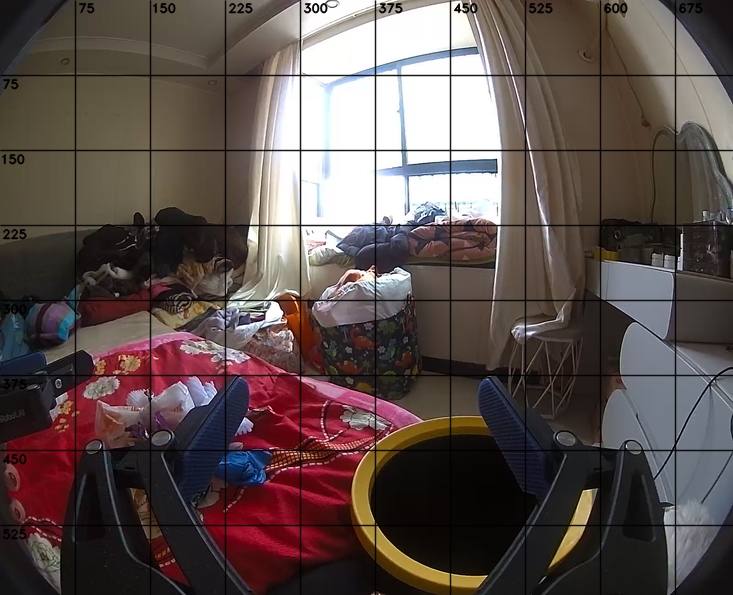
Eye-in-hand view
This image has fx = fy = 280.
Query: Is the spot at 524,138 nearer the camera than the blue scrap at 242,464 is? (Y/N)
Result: N.
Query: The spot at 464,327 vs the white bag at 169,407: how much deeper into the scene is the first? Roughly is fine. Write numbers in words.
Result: One hundred twenty-one centimetres.
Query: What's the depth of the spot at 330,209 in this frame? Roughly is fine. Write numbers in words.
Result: Two hundred sixty-seven centimetres.
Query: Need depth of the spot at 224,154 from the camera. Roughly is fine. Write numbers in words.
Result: Two hundred forty-three centimetres.
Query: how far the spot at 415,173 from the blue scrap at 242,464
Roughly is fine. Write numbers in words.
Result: Two hundred thirty-six centimetres.
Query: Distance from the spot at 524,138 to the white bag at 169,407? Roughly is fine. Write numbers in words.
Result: One hundred fifty-two centimetres.
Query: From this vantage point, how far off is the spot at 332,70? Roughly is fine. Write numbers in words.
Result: Two hundred eighteen centimetres.
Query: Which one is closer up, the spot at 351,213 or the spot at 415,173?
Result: The spot at 415,173.
